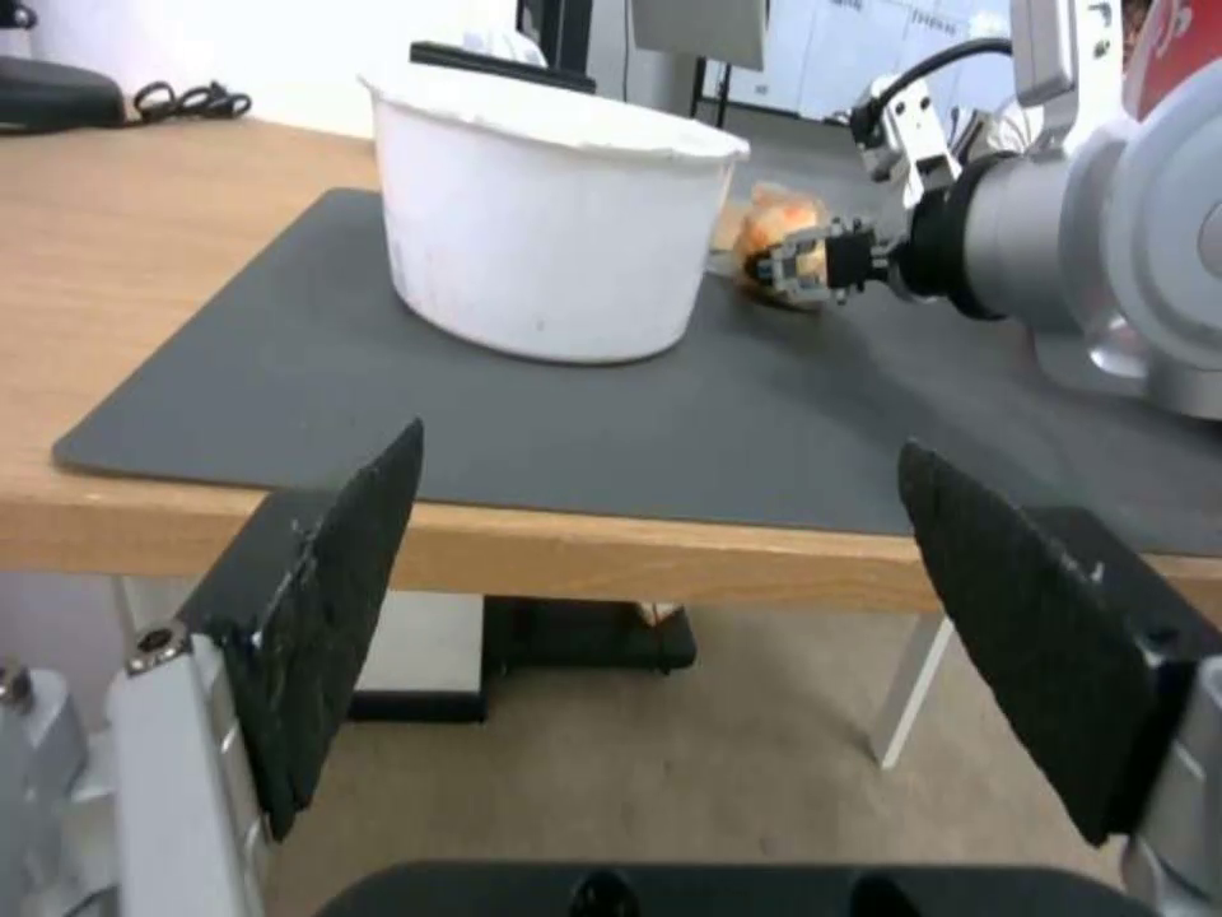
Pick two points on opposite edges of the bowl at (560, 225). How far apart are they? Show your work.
Physical span ≈ 18.7 cm
Edge pixels: (381, 186), (706, 258)
Apparent span = √((706 - 381)² + (258 - 186)²) = 333 px
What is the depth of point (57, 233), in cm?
37.9
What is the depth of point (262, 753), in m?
0.079
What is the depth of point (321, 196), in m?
0.531
